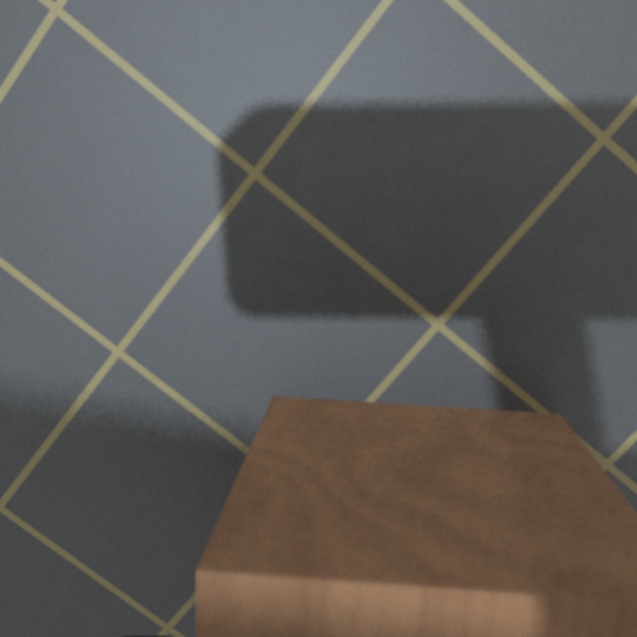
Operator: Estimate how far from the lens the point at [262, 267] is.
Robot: The camera is 9.3 cm from the point at [262, 267].
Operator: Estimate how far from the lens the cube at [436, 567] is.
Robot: The camera is 5.7 cm from the cube at [436, 567].
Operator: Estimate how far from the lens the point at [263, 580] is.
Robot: The camera is 5.5 cm from the point at [263, 580].
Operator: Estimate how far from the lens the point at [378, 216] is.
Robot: The camera is 9.0 cm from the point at [378, 216].
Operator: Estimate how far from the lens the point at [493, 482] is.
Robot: The camera is 7.3 cm from the point at [493, 482].
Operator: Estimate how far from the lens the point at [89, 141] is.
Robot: The camera is 9.1 cm from the point at [89, 141].
